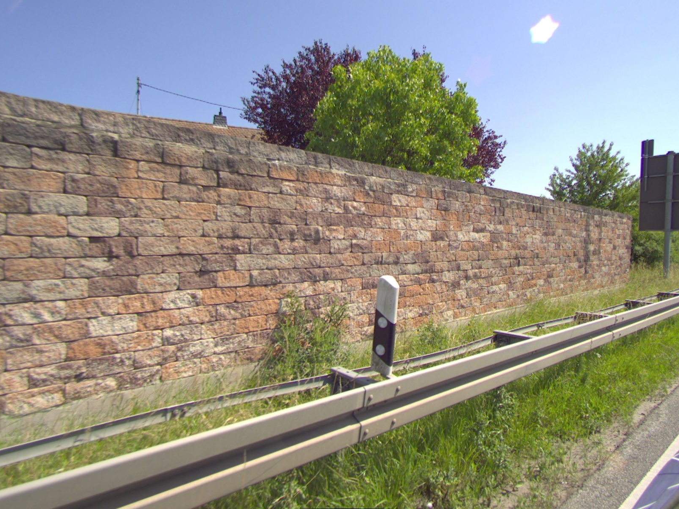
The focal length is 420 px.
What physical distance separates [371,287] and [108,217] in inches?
123

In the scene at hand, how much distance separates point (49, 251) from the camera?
10.1 ft

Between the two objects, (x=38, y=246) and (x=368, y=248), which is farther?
(x=368, y=248)

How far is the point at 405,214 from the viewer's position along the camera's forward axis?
19.0ft

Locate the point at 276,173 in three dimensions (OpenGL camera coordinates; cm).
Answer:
(-65, 80, -432)

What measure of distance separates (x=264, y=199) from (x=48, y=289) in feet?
6.42

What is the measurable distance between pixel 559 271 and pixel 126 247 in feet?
29.7

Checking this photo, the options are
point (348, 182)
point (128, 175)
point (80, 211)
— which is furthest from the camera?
point (348, 182)

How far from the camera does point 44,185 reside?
303 centimetres

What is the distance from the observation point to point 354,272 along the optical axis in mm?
5164

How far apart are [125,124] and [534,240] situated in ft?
25.4

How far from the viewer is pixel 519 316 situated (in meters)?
7.50

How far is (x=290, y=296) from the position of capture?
178 inches

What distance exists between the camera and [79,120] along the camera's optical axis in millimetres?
3165

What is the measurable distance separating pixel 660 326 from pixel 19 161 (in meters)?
8.58

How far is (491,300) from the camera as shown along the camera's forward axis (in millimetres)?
7490

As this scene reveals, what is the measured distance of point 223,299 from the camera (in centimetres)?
402

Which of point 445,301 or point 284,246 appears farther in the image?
point 445,301

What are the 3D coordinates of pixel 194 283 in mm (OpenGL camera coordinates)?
(-1303, -254, -3825)

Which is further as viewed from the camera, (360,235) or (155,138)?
(360,235)

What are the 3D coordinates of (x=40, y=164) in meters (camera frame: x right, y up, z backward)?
(-2.12, 0.62, -3.02)

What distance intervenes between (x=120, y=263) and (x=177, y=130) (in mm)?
1186

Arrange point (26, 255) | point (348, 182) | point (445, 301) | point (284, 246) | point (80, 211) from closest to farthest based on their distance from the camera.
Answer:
point (26, 255)
point (80, 211)
point (284, 246)
point (348, 182)
point (445, 301)
